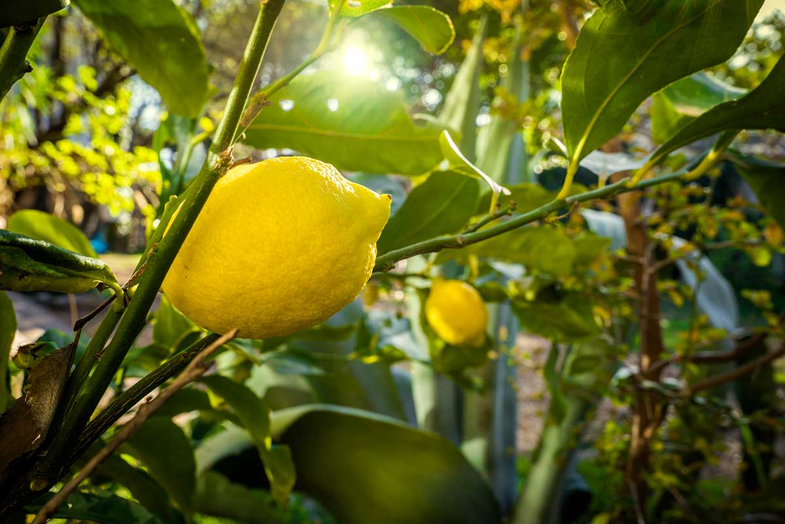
width across the green leaf at (348, 126): 4.9 centimeters
the lemon stem at (529, 216) observed depth: 27.7 centimeters
range to the green leaf at (348, 126): 35.8 centimeters
the lemon stem at (529, 216) to the yellow lemon at (278, 249) straight line: 10.7 centimeters
the yellow lemon at (278, 249) grip opening: 6.3 centimeters
